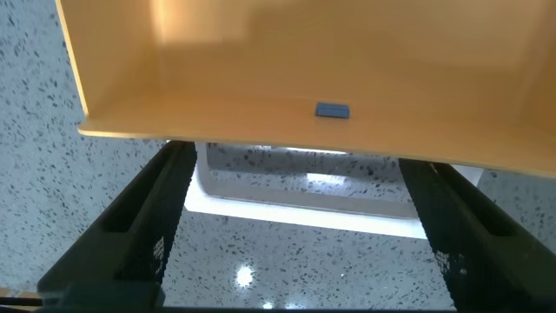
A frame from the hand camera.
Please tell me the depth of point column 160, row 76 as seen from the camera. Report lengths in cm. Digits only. 14.9
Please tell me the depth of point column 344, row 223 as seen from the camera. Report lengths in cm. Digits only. 18.5
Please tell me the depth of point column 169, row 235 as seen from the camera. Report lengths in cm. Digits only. 9.2
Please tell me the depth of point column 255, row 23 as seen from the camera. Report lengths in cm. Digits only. 13.8
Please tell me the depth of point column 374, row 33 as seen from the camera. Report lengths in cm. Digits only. 13.5
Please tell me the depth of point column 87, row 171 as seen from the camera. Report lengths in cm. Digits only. 19.4
